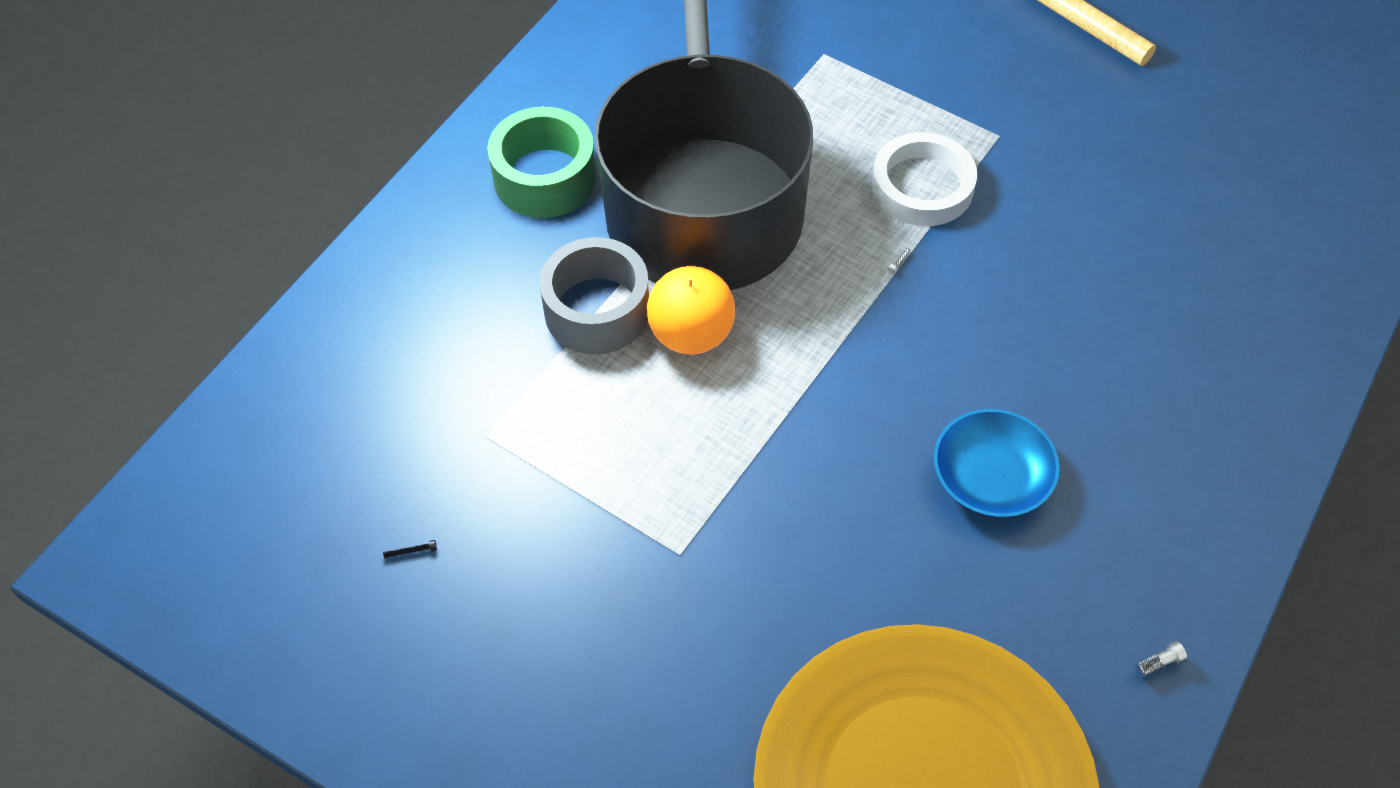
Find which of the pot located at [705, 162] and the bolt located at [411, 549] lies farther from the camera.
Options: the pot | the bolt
the pot
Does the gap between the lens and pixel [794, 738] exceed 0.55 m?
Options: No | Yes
Yes
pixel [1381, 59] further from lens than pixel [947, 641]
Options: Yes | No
Yes
